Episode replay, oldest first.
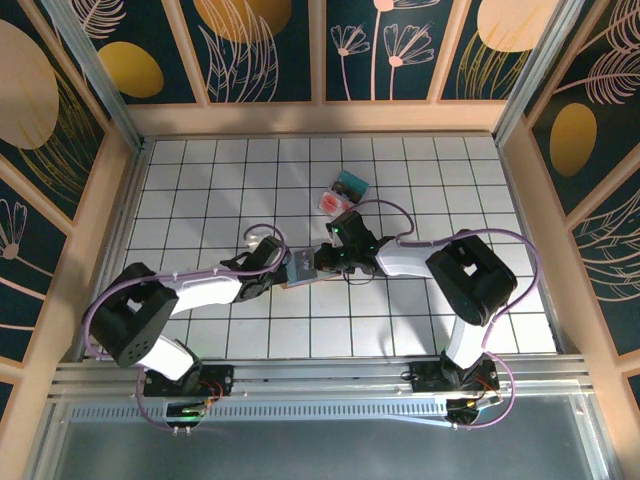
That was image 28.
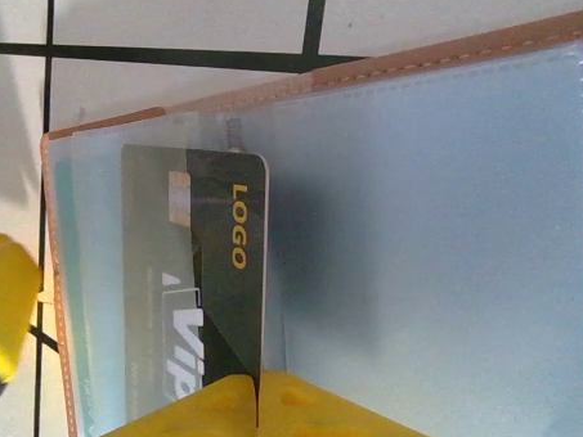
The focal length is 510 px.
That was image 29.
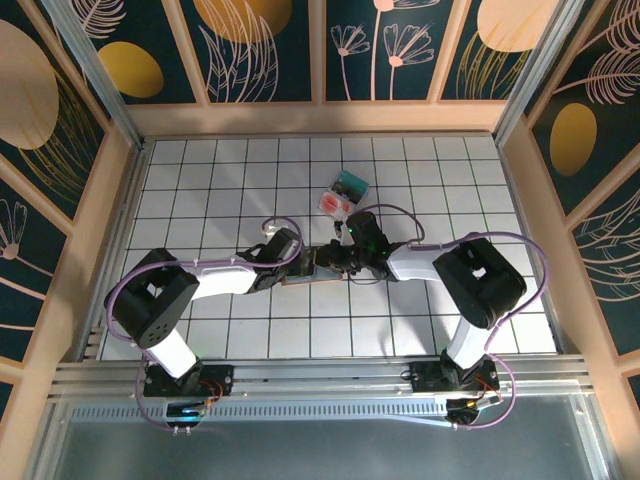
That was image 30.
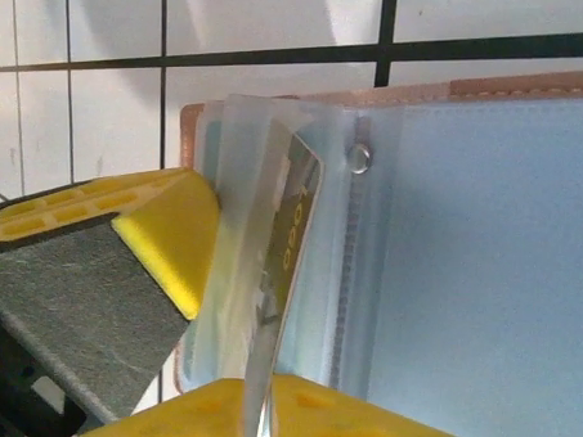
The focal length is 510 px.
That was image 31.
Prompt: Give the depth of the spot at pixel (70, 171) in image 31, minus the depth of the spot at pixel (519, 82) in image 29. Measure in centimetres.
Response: 18.7

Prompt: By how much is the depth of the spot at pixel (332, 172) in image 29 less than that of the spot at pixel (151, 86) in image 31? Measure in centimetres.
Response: 9.1

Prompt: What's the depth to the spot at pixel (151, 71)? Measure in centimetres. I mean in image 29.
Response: 13.0

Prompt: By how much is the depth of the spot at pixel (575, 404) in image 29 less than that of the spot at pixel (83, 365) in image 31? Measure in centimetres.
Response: 3.5

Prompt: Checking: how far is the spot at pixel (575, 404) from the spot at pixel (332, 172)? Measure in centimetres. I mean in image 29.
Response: 5.6

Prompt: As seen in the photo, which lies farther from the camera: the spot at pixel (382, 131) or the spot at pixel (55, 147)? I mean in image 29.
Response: spot at pixel (55, 147)

